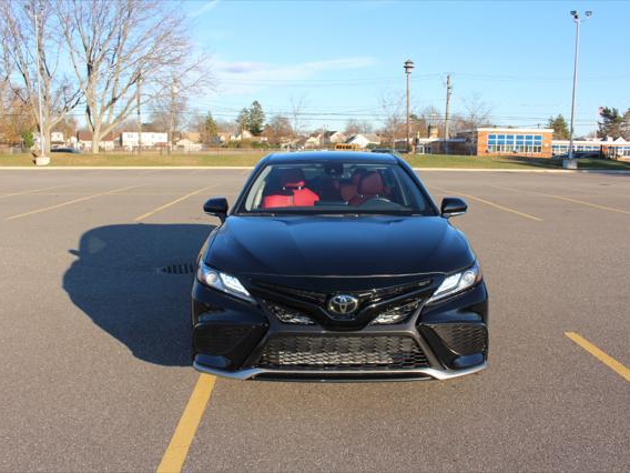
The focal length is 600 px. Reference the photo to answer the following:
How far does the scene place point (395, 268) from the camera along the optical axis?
3254 mm

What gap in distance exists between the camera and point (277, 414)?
3386 millimetres

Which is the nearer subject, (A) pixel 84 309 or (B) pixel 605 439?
(B) pixel 605 439

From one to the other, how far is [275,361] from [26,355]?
220 centimetres

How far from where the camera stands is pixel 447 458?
2929mm

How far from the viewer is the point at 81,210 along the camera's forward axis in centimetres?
1304

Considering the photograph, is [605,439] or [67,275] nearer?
[605,439]

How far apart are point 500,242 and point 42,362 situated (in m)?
6.83

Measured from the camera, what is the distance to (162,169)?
36656 mm

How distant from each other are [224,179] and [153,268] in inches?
748

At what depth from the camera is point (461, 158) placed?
153ft

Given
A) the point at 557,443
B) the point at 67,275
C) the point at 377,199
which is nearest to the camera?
the point at 557,443

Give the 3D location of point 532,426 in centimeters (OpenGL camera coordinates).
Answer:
(118, -103, -323)

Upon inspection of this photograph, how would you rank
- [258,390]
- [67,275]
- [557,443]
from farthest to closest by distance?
[67,275], [258,390], [557,443]

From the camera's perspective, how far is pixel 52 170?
110 ft

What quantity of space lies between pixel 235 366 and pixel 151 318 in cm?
211

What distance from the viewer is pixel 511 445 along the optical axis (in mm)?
3040

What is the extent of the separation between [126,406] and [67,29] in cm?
4656

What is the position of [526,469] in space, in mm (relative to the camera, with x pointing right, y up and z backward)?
(1006, -1106, -2835)

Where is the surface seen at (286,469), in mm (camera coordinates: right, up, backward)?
(-134, -1105, -2846)

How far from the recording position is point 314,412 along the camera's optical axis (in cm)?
341

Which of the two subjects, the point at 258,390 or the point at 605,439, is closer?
the point at 605,439

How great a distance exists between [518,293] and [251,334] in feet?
12.2
